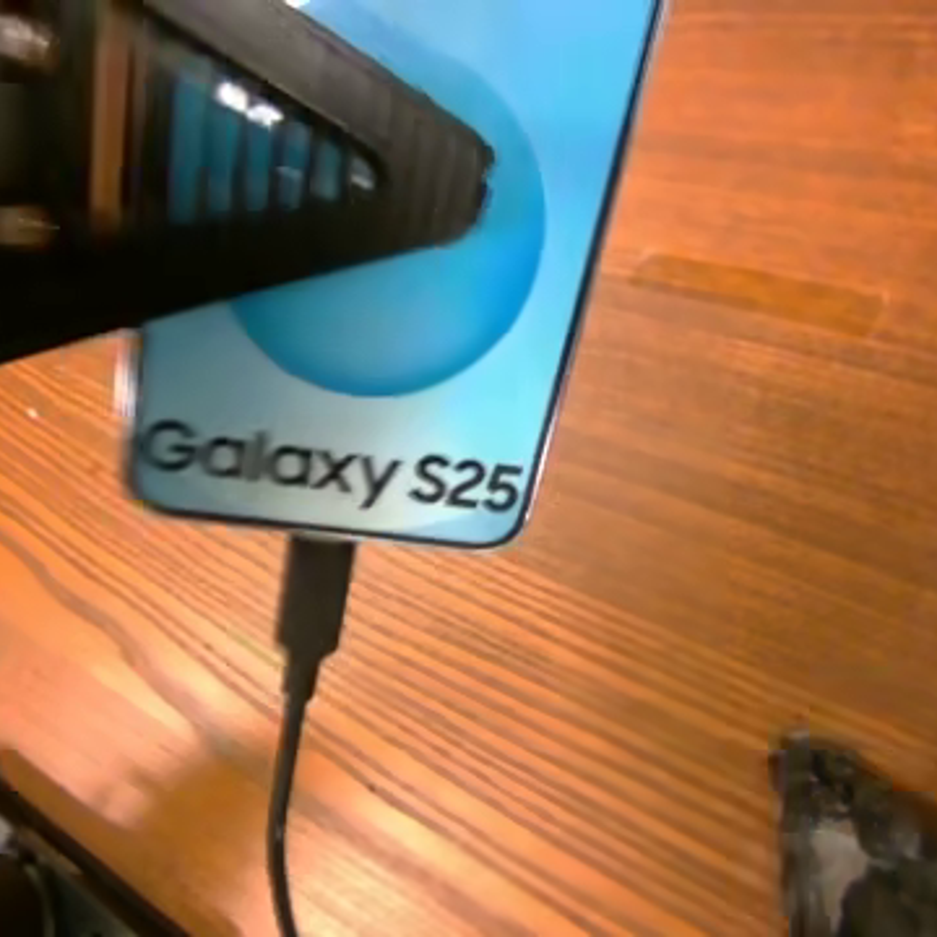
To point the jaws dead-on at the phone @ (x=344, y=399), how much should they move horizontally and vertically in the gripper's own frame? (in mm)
7 mm left; 23 mm up
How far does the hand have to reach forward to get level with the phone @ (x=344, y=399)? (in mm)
~60 mm
